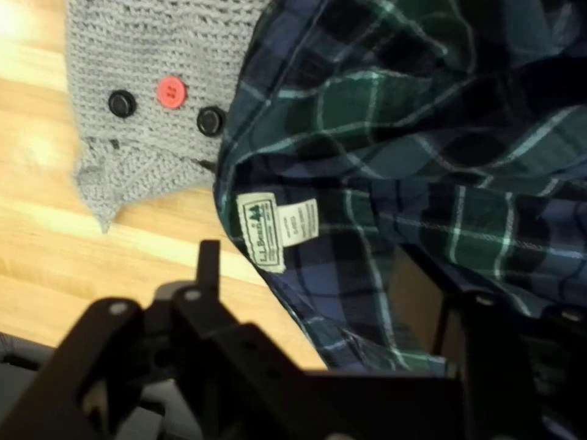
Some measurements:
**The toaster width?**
No toaster in view, so I can't say.

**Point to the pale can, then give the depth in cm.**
I don't see any pale can in this image.

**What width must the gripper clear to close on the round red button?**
Approximately 1.9 cm.

